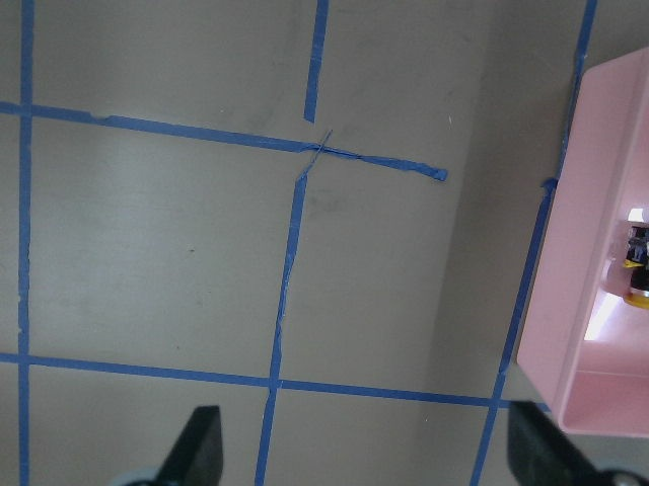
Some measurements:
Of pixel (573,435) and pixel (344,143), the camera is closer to pixel (344,143).
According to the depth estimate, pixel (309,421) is 48.8 centimetres from the camera.
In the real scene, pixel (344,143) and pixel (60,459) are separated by 42.9 centimetres, point to point.
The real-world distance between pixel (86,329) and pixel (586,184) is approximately 47.1 centimetres.
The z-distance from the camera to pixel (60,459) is 48.0 centimetres.
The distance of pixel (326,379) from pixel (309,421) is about 5.1 centimetres.
